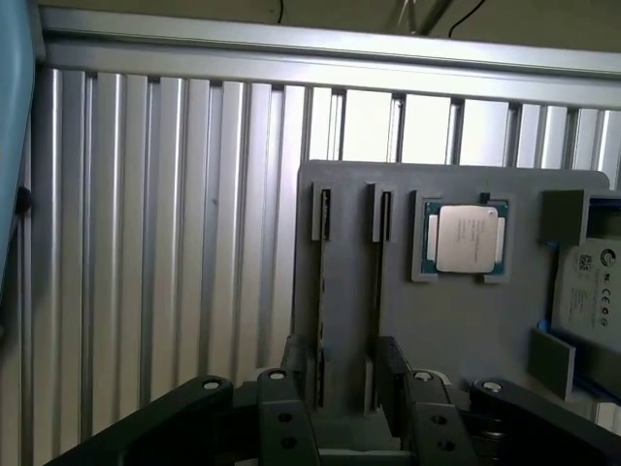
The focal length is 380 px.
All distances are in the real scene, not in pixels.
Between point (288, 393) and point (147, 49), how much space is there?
24.1 centimetres

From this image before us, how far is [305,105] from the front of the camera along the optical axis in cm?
25.0

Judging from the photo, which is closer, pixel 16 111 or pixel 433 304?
pixel 16 111

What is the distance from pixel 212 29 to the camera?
24.3cm

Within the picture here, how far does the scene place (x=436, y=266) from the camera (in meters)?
0.24

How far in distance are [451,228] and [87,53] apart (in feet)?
0.84

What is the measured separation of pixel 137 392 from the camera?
259 millimetres

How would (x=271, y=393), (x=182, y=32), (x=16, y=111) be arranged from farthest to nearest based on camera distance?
(x=182, y=32) → (x=16, y=111) → (x=271, y=393)

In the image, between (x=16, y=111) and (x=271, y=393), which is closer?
(x=271, y=393)

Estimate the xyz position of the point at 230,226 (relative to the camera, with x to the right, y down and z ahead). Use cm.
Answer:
(-5.3, -0.7, 25.4)

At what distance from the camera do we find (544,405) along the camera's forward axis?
91 mm

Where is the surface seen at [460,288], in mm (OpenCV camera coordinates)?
(100, 34, 254)

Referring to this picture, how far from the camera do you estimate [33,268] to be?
25.3cm

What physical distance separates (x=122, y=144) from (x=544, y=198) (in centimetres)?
27.9

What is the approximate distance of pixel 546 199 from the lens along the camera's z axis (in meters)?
0.24

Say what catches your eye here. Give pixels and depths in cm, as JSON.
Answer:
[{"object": "shared gray holder", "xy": [446, 321], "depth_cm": 25.5}]

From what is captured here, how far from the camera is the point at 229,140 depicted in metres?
0.25

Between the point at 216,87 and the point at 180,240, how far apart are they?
10.4cm
